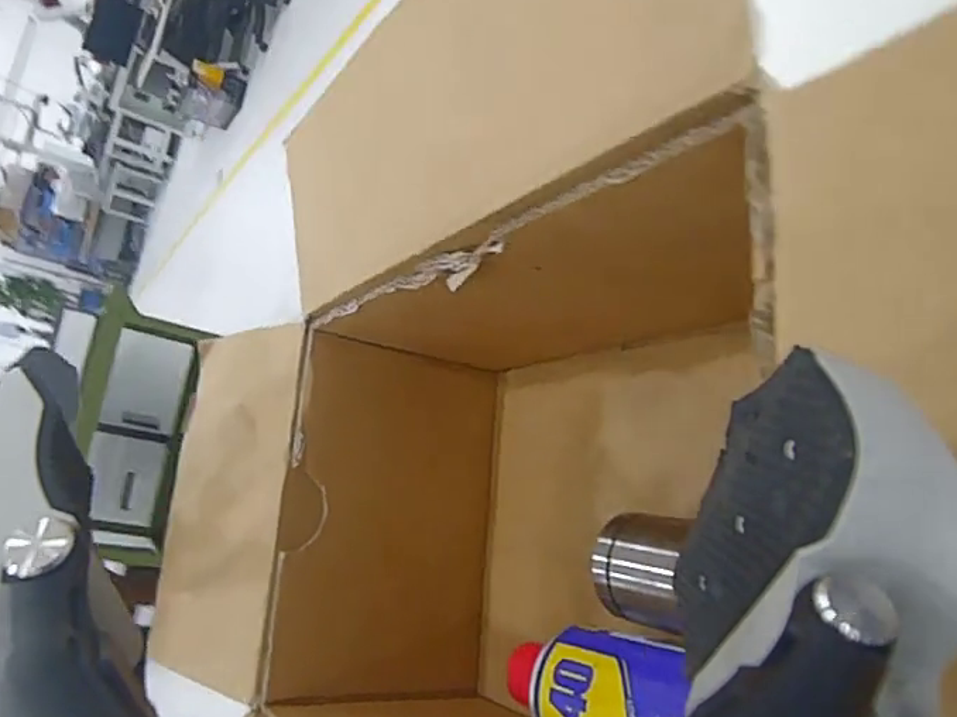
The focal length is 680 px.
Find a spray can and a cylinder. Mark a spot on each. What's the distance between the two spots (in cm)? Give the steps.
Spray can: pixel (624, 688), depth ≈ 27.8 cm
Cylinder: pixel (635, 548), depth ≈ 30.5 cm
Difference across the image ≈ 5.2 cm
Depth difference = 30.5 − 27.8 = 2.7 cm
Distance = √(difference across the image² + depth difference²) = √(5.2² + 2.7²) = 5.9 cm
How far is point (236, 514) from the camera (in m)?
0.425
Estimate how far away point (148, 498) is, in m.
1.966
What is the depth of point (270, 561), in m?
0.389
